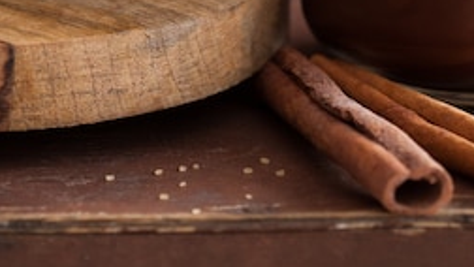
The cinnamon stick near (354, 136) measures 1.4 centimeters across.
